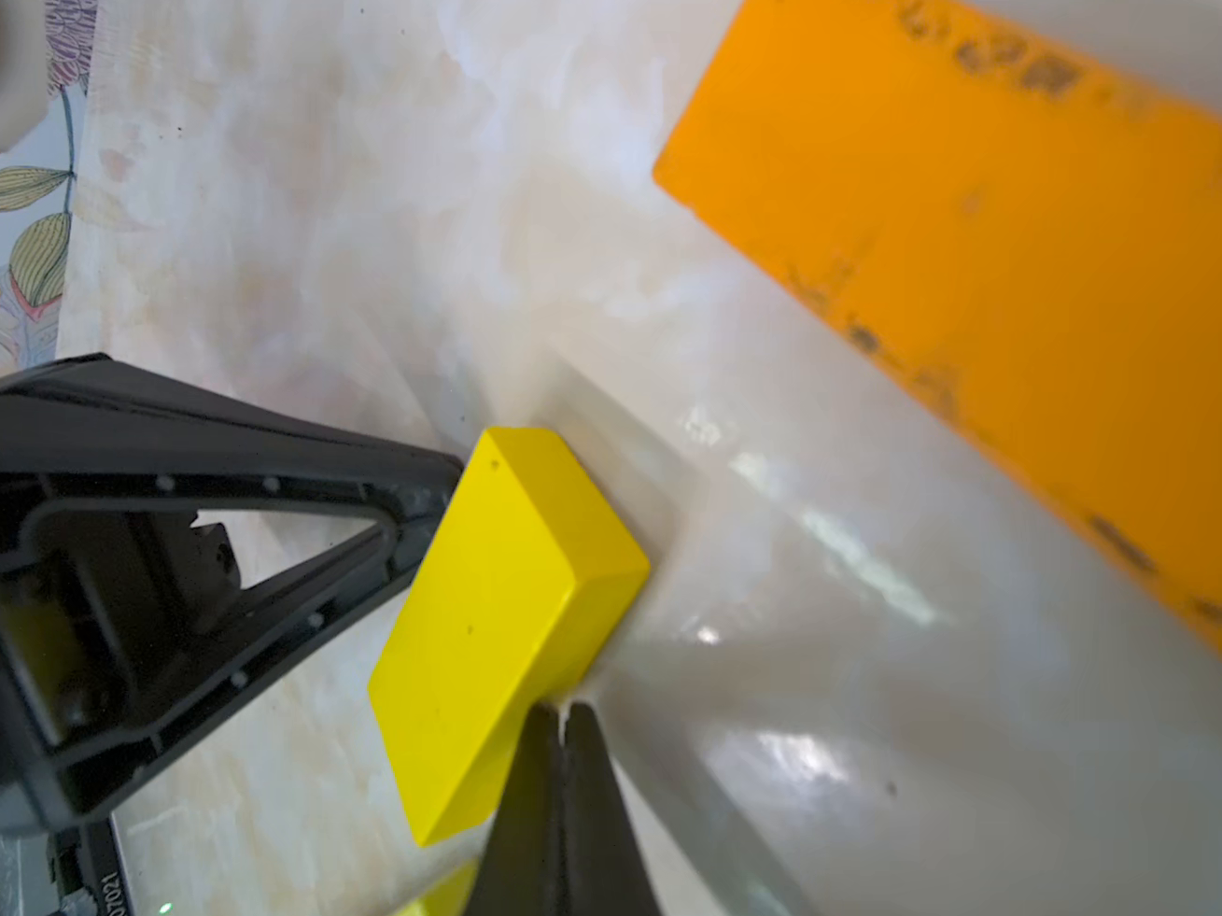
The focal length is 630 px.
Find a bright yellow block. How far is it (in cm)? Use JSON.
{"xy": [531, 575], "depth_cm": 8.4}
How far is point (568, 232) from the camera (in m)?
0.10
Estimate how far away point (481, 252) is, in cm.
11.8
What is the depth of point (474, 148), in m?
0.12
